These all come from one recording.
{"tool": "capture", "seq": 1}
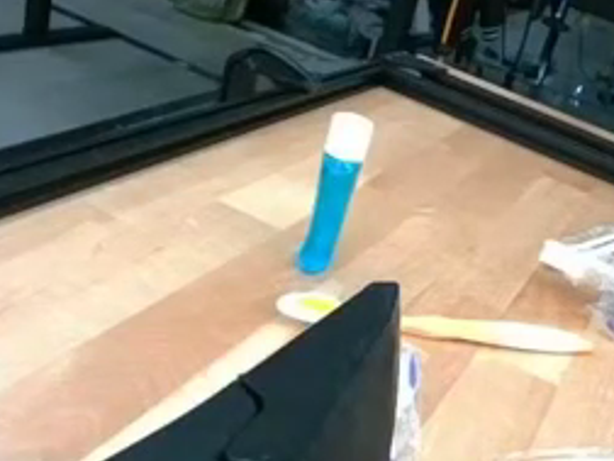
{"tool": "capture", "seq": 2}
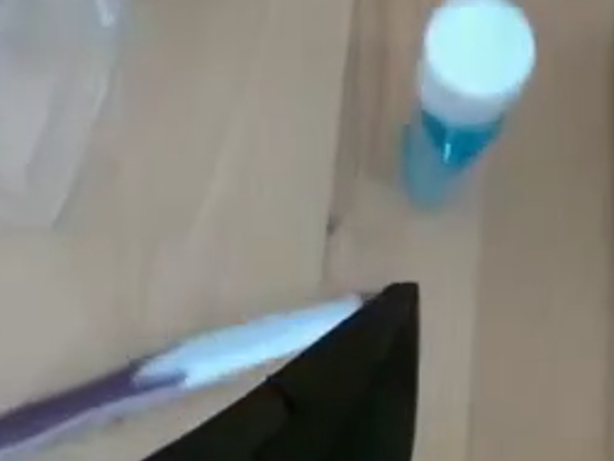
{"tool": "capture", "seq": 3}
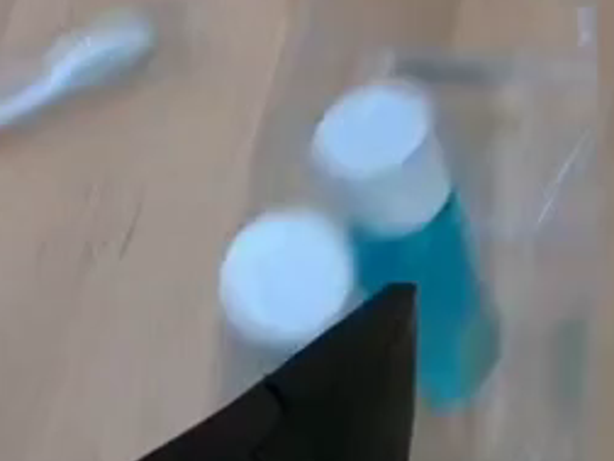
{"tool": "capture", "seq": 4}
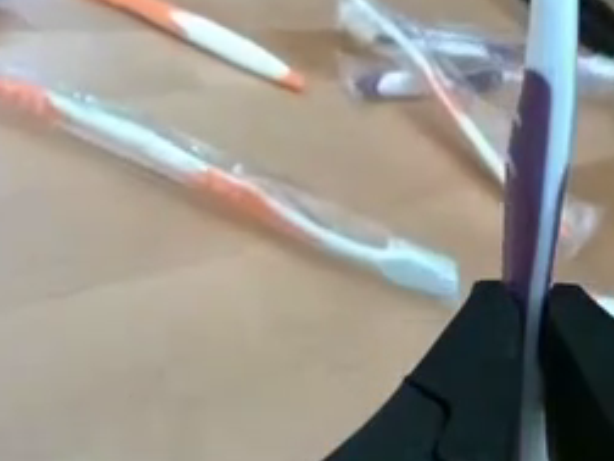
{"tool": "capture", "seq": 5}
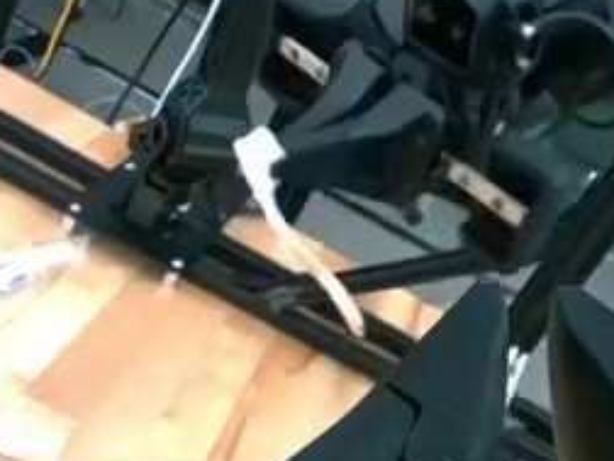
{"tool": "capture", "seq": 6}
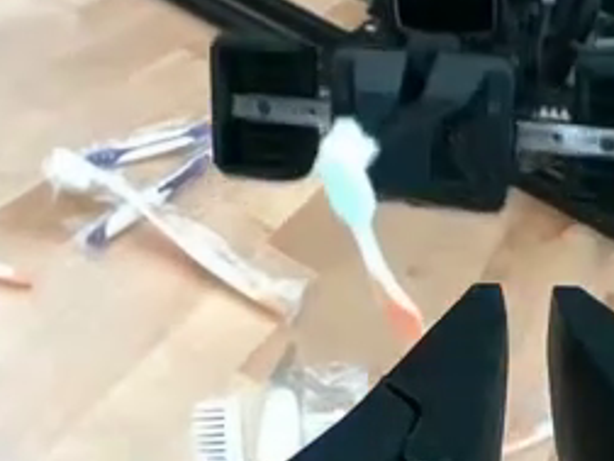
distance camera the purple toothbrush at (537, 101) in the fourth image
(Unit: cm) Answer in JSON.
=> {"result_cm": 10.3}
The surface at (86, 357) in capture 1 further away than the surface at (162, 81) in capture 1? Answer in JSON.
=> {"result": false}
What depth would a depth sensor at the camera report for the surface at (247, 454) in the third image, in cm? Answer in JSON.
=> {"result_cm": 6.3}
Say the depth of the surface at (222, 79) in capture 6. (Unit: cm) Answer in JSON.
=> {"result_cm": 33.1}
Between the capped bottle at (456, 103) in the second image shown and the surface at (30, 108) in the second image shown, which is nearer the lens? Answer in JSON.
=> {"result": "capped bottle at (456, 103) in the second image shown"}
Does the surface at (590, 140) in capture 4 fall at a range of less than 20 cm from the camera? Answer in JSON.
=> {"result": false}
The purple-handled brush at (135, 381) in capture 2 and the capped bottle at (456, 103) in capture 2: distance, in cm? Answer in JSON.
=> {"result_cm": 12.2}
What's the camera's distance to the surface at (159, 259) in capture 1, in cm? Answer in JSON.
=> {"result_cm": 44.3}
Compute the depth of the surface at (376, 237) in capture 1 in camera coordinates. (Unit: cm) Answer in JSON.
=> {"result_cm": 51.9}
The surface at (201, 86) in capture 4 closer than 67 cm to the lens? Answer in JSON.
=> {"result": true}
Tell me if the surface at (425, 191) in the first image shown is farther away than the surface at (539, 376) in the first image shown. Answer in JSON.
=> {"result": true}
